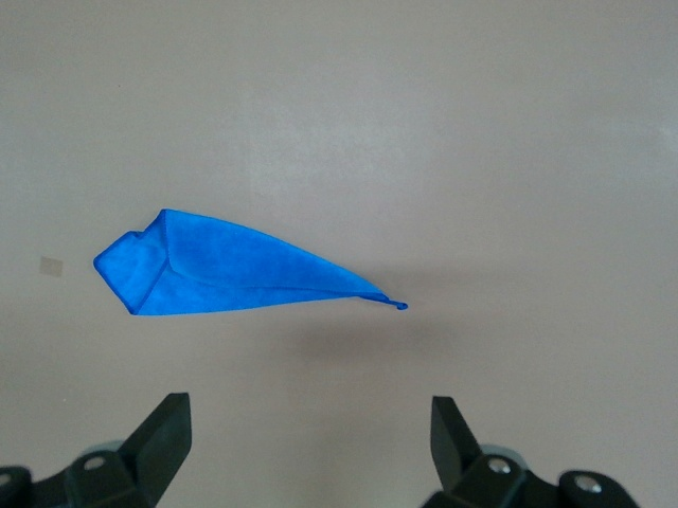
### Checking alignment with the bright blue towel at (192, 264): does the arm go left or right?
left

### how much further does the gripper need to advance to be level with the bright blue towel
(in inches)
15.2

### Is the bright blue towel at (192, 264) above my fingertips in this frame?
yes

